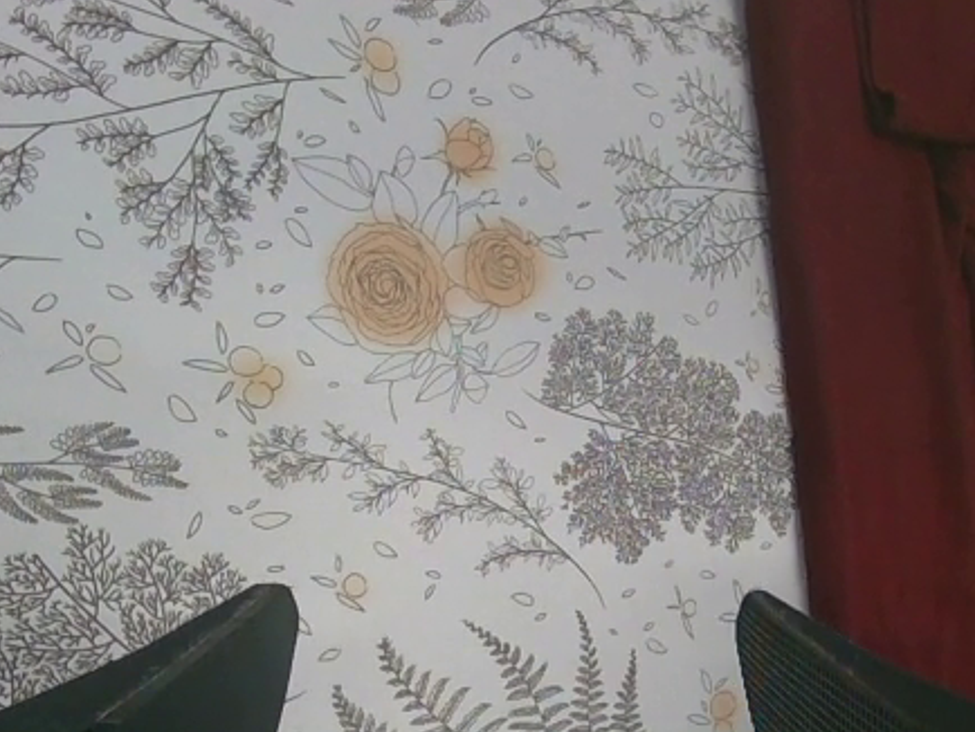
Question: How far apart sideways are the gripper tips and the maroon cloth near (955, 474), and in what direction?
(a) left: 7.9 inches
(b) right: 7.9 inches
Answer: b

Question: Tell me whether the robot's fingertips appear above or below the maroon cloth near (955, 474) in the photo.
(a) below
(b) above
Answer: a

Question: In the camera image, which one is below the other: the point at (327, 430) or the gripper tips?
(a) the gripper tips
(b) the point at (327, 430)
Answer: a

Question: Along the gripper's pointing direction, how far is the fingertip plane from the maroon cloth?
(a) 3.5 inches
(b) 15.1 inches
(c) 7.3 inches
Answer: c

